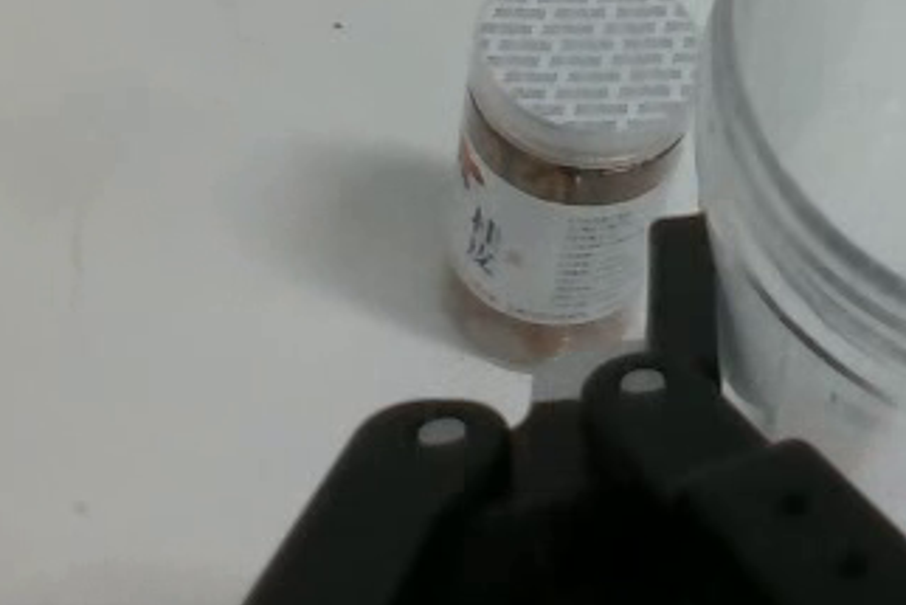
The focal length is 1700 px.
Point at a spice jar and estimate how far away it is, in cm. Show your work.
Pixel: (586, 46)
Endpoints: (461, 149), (667, 178)
Size in the image = sqrt((667 - 461)**2 + (178 - 149)**2) = 208 px
True size ~ 5.8 cm
Depth = focal length * true size / size in the image = 1700 * 5.8 / 208 = 47.4 cm
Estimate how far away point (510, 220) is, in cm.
47.2
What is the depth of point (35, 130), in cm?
55.0
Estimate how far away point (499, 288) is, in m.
0.495
